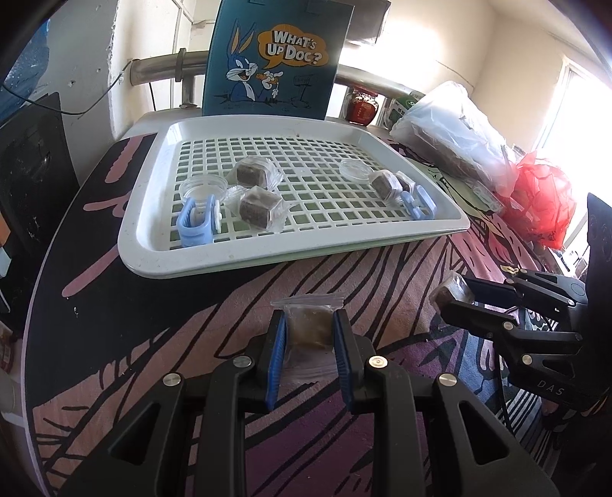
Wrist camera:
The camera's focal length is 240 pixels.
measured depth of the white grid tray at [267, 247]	12 cm
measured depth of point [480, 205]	35 cm
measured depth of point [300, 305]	12 cm
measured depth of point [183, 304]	13 cm
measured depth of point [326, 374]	12 cm
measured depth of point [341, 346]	9 cm
